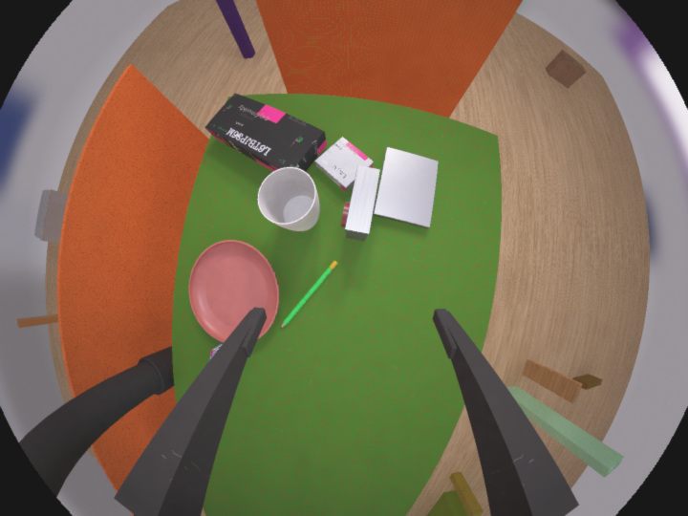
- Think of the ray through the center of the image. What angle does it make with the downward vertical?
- Approx. 3°.
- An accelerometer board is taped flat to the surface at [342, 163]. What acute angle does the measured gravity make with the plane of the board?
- Approx. 90°.
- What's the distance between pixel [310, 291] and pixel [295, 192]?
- Approx. 0.153 meters.
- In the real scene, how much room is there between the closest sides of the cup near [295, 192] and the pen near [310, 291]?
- Approx. 0.061 meters.
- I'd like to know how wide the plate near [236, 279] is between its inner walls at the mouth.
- Approx. 0.164 meters.
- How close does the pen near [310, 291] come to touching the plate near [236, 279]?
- Approx. 0.016 meters.
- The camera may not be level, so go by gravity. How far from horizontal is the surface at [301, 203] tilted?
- Approx. 0°.
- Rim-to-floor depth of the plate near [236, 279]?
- Approx. 0.019 meters.
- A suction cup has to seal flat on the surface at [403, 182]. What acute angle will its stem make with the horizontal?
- Approx. 90°.
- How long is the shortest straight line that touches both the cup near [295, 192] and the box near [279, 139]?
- Approx. 0.017 meters.
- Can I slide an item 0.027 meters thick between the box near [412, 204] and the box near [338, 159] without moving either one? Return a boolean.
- False
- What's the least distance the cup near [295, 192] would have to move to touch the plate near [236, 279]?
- Approx. 0.054 meters.
